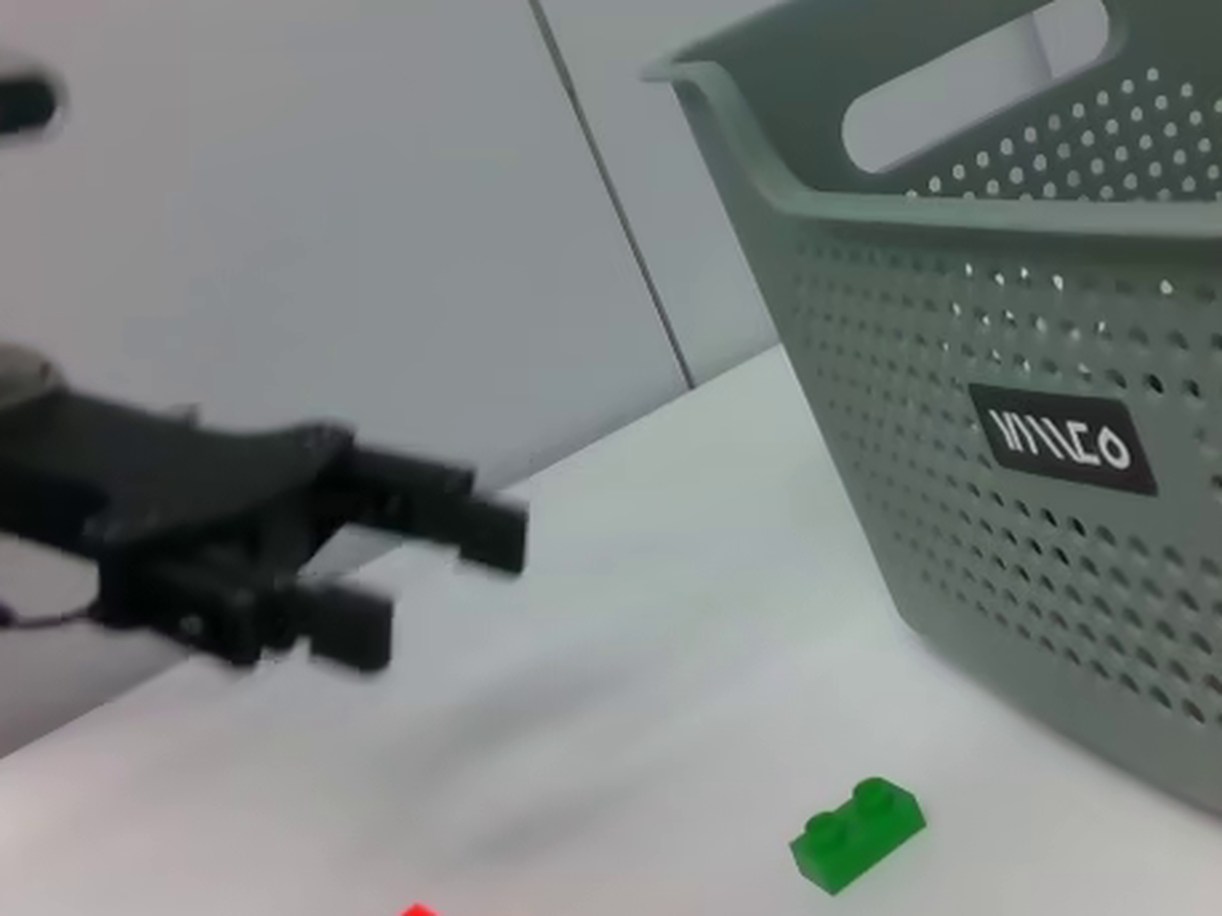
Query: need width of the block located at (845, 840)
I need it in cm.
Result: 1.6 centimeters, roughly.
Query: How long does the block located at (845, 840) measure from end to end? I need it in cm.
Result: around 3.3 centimeters
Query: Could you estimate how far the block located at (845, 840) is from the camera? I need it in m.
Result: Roughly 0.410 meters.
